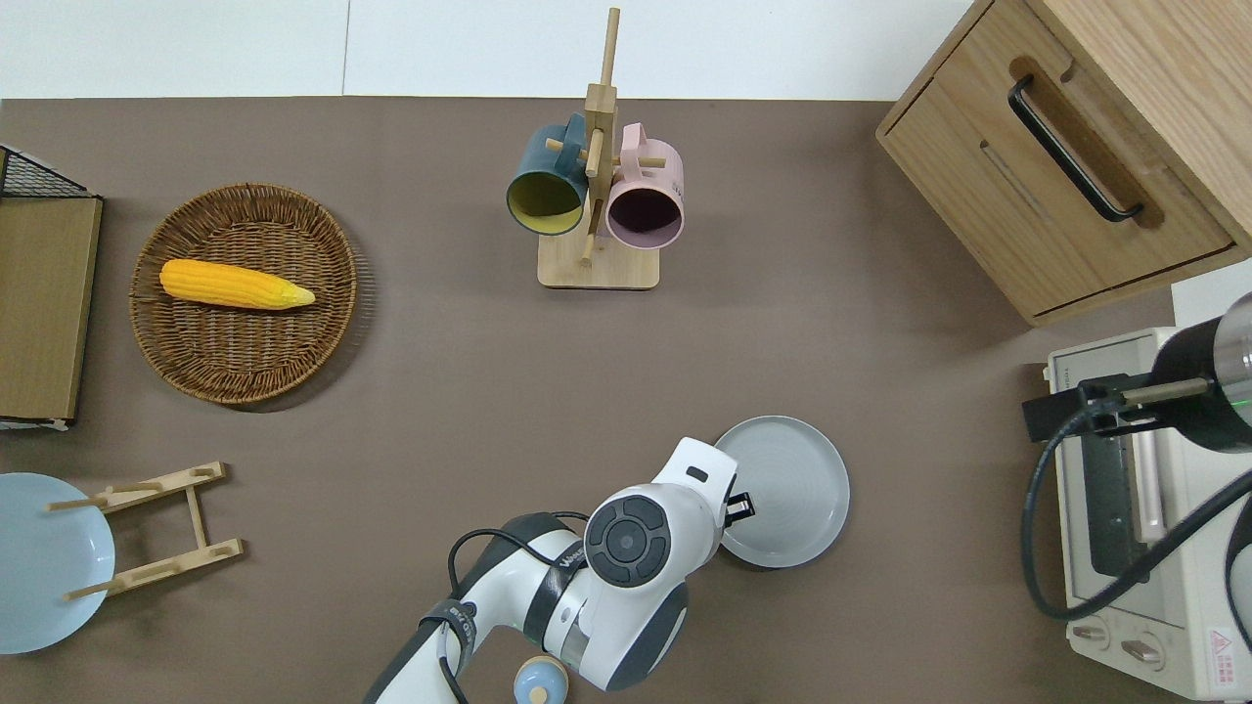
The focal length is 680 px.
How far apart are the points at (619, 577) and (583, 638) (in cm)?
7.6
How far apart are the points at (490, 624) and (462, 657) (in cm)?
4.3
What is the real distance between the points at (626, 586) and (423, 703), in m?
0.160
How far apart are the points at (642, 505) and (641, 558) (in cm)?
4.1
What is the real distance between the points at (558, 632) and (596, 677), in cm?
4.6
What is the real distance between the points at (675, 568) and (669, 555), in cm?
1.8
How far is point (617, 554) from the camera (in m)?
0.522
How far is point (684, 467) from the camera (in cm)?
66.9
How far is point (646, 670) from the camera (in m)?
0.551
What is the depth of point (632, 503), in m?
0.536
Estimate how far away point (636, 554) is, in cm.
51.9
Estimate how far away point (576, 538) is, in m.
0.617
